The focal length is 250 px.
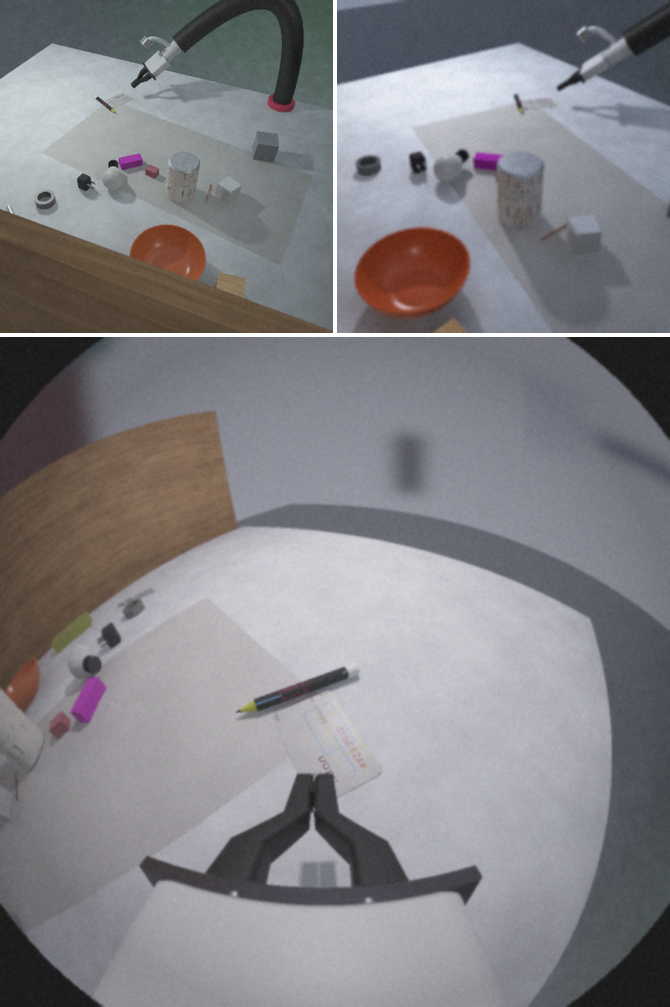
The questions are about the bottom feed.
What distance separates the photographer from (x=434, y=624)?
0.277m

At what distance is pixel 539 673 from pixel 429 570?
0.250m

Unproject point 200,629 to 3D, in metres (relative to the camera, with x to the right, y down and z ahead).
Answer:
(-0.182, -0.057, 0.306)

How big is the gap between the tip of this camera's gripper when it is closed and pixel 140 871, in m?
0.167

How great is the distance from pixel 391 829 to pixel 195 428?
3.365ft

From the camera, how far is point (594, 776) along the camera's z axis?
12.6 centimetres

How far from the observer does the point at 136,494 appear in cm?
43.3

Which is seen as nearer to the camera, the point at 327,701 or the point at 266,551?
the point at 327,701

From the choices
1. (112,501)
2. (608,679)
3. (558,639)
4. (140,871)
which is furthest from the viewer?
(608,679)

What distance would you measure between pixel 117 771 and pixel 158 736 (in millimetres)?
60

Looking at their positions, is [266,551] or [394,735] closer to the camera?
[394,735]

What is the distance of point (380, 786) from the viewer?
0.159 metres

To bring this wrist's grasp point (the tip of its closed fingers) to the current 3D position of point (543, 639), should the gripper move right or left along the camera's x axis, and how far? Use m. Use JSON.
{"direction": "right", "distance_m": 0.280}

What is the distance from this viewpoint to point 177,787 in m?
0.160

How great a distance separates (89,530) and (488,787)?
93.9 cm

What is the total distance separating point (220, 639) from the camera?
0.937 ft

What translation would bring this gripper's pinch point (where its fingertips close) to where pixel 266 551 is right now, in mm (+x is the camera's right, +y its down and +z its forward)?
(-140, -319, 377)

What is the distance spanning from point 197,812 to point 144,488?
32.79 inches

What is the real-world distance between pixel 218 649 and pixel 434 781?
0.257 meters

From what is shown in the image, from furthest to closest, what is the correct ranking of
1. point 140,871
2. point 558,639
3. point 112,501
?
1. point 112,501
2. point 558,639
3. point 140,871

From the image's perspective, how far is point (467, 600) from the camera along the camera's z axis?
0.311 metres

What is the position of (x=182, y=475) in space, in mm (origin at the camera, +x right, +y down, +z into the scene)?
(-471, -608, 511)

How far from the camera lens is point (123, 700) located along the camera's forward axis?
227mm

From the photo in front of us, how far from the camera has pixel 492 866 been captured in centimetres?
10.7

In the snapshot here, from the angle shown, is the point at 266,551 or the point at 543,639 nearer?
the point at 543,639

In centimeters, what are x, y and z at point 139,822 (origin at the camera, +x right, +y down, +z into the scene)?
(-15.8, 12.2, 13.5)

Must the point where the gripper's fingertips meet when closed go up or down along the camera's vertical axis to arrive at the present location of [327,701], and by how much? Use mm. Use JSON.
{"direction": "up", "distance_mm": 32}
